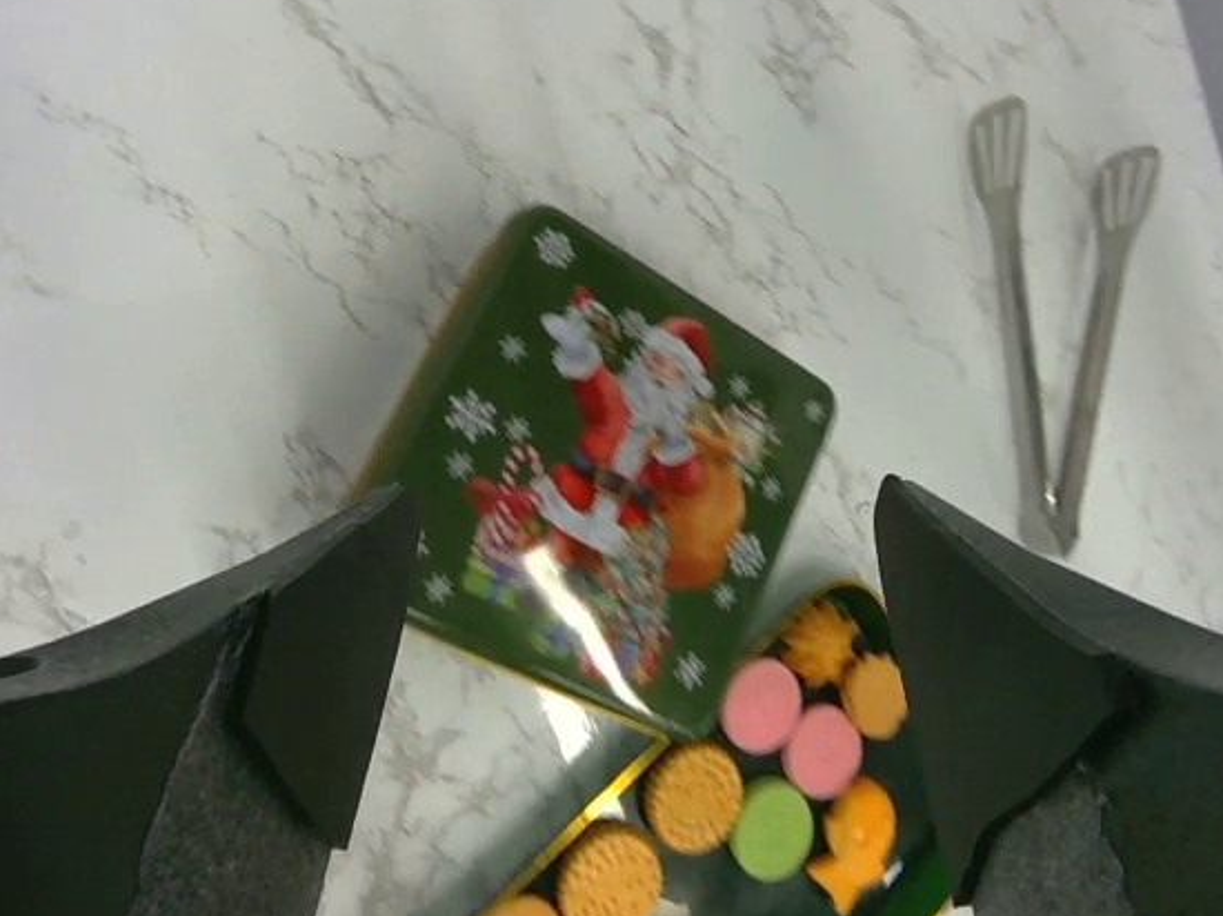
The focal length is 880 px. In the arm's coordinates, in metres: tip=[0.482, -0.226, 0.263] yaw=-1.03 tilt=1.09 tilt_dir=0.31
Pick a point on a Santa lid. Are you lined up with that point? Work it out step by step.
Santa lid: at (679, 336)
Where the gripper would land if lowered straight down: (437, 524)
Gap right in the image ~ 0.097 m
Gap up in the image ~ 0.078 m
Image right, in the arm's axes = (cos(yaw), sin(yaw)) = (cos(-1.03), sin(-1.03)) = (0.515, -0.857)
Image up, in the arm's axes = (-sin(yaw), cos(yaw)) = (0.857, 0.515)
Move = gap right * image right + gap up * image up = 0.097 * (0.515, -0.857) + 0.078 * (0.857, 0.515) = (0.117, -0.043) m
New position = tip + move = (0.482, -0.226) + (0.117, -0.043) = (0.599, -0.269) m
Length of the move = sqrt(0.117**2 + (-0.043)**2) = 0.125 m
Lined up (within 0.02 m)? 0.125 >= 0.02, so no
